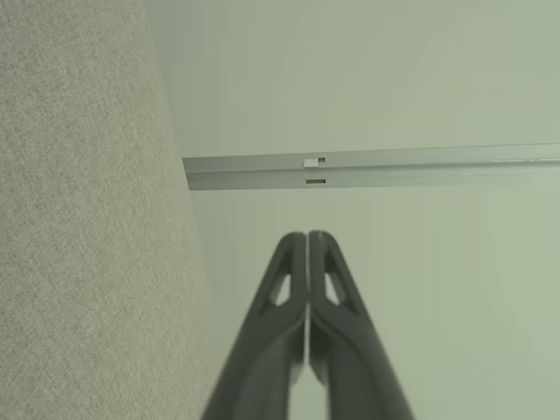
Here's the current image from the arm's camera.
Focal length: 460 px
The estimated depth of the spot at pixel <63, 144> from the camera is 23.8 centimeters.
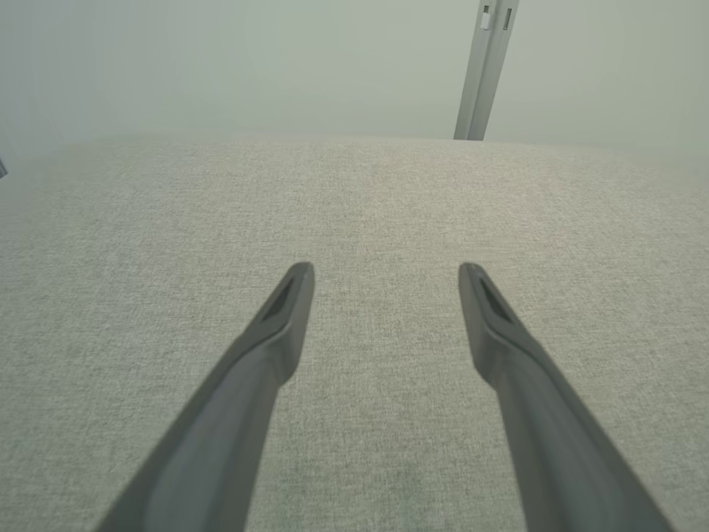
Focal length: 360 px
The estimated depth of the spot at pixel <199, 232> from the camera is 25.3 centimeters.
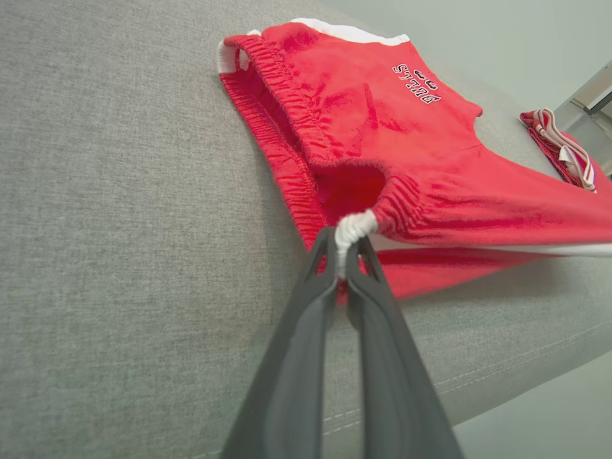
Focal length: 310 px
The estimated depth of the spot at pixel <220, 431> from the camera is 12.2 centimeters.
